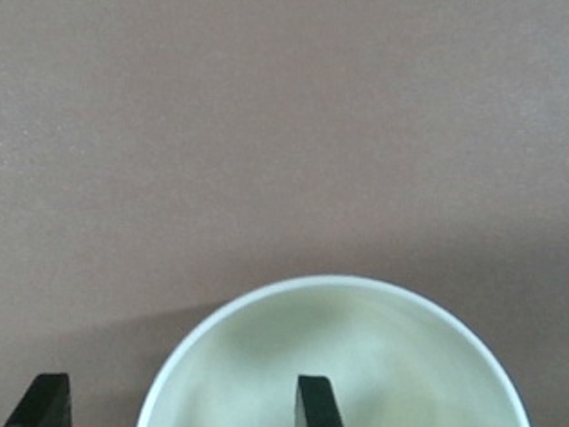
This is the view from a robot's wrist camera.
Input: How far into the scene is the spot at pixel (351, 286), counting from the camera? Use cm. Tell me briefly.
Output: Maybe 17.6 cm.
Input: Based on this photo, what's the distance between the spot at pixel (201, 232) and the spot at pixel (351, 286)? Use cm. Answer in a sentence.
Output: I get 6.0 cm.
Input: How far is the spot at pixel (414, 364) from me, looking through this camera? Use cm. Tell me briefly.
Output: Roughly 19.5 cm.
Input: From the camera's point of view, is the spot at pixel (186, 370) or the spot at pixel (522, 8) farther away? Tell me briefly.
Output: The spot at pixel (522, 8), I'd say.
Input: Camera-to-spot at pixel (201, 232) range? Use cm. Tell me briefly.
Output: Roughly 21.7 cm.
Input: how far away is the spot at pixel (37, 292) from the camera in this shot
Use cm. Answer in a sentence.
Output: I'd estimate 21.1 cm.
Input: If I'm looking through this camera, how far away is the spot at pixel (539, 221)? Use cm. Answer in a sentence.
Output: Its depth is about 22.7 cm.
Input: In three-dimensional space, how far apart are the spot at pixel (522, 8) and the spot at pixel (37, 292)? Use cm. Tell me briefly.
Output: About 17.8 cm apart.
